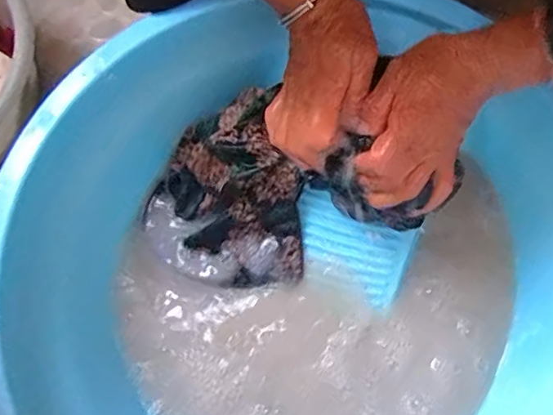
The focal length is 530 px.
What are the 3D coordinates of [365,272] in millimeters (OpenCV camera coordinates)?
(82, 58, 480)

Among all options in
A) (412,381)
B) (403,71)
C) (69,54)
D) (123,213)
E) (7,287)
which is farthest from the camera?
(69,54)

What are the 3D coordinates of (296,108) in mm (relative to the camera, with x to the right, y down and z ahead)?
(16, -76, 406)

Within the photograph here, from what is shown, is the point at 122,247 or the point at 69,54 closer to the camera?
the point at 122,247

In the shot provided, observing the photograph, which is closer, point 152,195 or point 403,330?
point 403,330

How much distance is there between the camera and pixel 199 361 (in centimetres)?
47.9

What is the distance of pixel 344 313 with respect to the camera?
477 mm

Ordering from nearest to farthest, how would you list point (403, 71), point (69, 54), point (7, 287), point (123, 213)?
point (403, 71) → point (7, 287) → point (123, 213) → point (69, 54)

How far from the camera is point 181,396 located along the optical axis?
47.8 cm

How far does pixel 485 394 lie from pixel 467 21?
1.056 feet

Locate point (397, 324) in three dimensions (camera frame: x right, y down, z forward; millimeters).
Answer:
(109, 105, 475)

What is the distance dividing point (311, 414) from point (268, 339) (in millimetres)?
72

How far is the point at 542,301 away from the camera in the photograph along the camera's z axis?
43.8 cm

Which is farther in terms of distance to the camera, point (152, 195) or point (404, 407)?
point (152, 195)

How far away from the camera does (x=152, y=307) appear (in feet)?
1.638

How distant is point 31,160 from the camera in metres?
0.434

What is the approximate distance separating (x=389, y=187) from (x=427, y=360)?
6.73 inches

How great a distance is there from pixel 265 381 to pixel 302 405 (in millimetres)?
38

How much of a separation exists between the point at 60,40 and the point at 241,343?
0.431 meters

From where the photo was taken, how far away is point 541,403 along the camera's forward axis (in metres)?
0.395

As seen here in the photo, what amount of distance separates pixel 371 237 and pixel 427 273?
0.064 metres

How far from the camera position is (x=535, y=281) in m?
0.447

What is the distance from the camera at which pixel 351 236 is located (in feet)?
1.569
